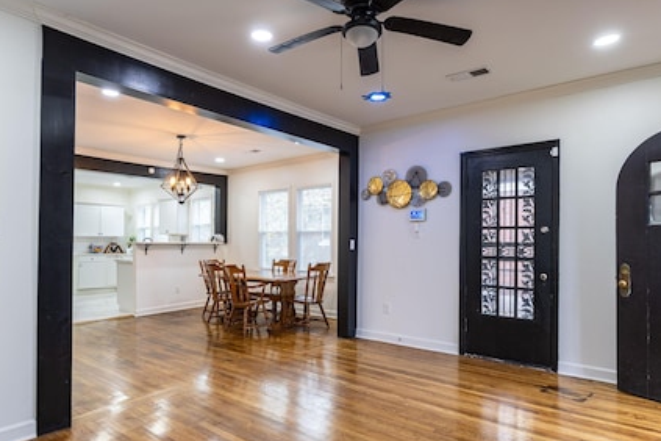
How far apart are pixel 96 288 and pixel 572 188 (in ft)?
31.4

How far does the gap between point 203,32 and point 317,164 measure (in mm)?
4294

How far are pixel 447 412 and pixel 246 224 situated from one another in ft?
19.5

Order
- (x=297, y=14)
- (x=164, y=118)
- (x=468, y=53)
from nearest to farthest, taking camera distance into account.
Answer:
(x=297, y=14) → (x=468, y=53) → (x=164, y=118)

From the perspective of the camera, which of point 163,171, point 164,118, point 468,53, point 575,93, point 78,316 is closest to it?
point 468,53

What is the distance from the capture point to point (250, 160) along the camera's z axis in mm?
7804

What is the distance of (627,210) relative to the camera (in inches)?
143

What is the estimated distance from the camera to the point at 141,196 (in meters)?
11.0

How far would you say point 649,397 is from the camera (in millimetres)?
3399

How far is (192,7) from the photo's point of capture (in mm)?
2733

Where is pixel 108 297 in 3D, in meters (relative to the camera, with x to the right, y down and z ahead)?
(-4.80, 1.68, 9.13)

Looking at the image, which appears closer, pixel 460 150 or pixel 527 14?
pixel 527 14

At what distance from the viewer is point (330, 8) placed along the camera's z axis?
91.3 inches

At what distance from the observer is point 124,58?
3138 millimetres

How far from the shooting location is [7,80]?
8.35 ft

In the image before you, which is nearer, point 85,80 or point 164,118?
point 85,80

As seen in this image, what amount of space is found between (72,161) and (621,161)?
4.27 m

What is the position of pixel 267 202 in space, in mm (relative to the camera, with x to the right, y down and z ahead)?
(-1178, -317, 8091)

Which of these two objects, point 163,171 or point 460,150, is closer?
point 460,150

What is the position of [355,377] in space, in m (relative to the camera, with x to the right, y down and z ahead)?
(0.21, 1.39, 3.81)

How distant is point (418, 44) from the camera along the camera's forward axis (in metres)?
3.28

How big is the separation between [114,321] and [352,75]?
4.90m

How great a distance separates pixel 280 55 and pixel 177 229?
6749mm
